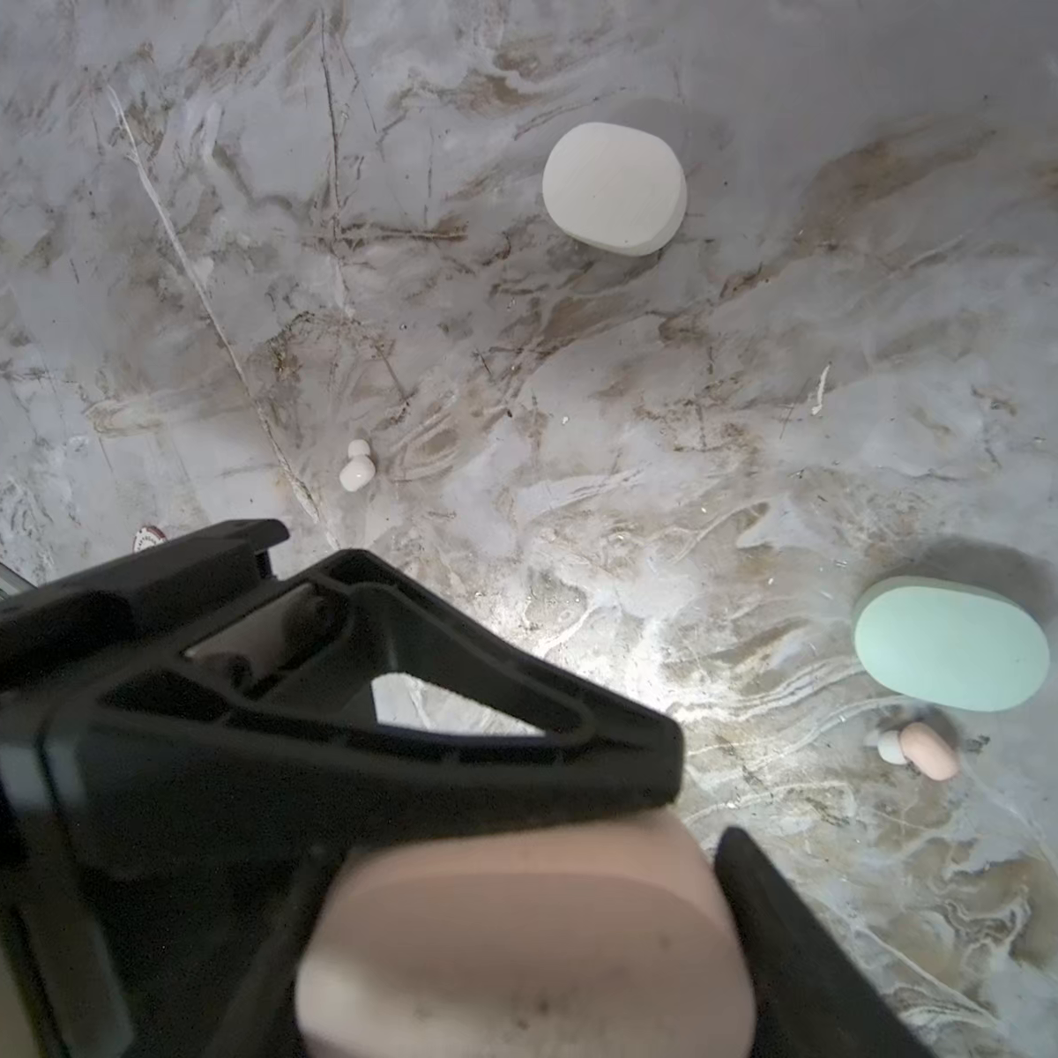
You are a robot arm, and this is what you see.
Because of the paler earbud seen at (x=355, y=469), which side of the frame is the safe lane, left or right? Right
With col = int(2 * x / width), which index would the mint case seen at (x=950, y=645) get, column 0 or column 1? Column 1
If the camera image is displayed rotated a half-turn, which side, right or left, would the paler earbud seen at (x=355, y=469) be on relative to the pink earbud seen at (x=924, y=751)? Right
